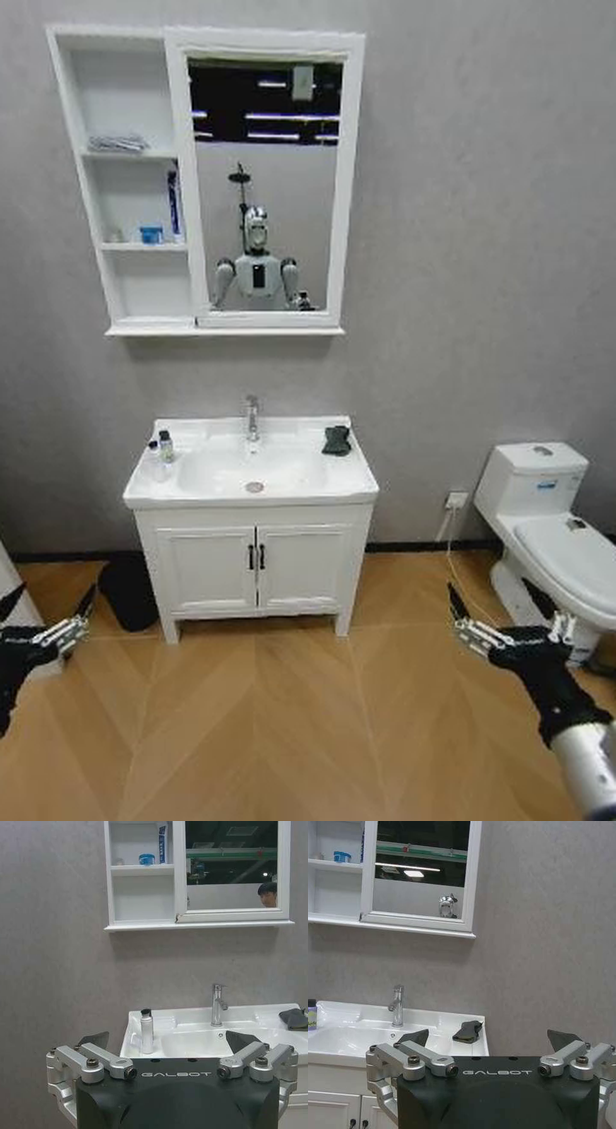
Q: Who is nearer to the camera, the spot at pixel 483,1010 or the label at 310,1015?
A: the label at 310,1015
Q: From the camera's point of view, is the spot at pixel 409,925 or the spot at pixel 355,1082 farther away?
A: the spot at pixel 409,925
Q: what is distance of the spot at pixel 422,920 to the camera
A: about 1025 millimetres
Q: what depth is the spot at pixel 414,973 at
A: about 1154 millimetres
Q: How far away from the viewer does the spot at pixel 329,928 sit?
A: about 1144 millimetres
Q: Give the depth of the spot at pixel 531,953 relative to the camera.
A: about 1110 millimetres
